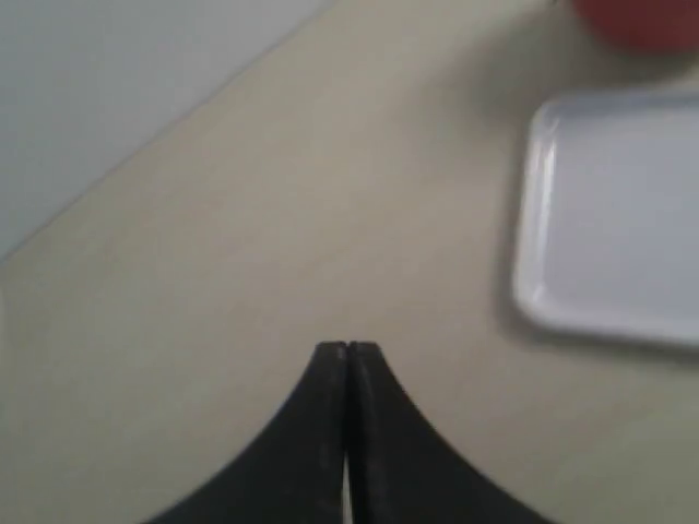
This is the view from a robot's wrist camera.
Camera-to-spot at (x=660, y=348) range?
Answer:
31.4 centimetres
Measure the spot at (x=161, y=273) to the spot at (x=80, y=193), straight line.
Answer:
19.0 centimetres
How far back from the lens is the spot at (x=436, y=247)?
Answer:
40.5 centimetres
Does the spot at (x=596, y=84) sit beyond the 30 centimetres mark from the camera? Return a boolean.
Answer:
true
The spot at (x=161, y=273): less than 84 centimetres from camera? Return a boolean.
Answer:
true
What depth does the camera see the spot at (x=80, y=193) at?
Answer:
63.8 centimetres
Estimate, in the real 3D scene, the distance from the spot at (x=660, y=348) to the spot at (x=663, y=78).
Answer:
18.9 centimetres
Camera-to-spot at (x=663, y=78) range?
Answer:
37.6 centimetres
